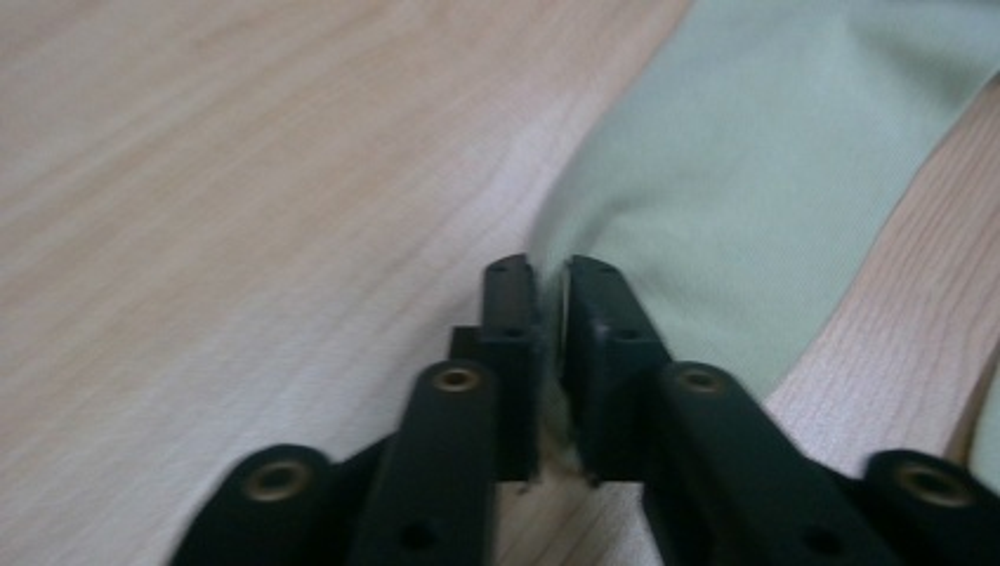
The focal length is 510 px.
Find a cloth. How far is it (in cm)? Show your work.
Location: (737, 175)
Opposite edges: (647, 70), (880, 227)
Apparent size = √((880 − 647)² + (227 − 70)²) = 281 px
Actual size ≈ 7.0 cm
Distance from the camera = focal length × actual size ÷ apparent size = 510 × 7.0 ÷ 281 = 12.7 cm
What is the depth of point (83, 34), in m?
0.16
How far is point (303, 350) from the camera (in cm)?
11.8
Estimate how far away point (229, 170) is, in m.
0.14
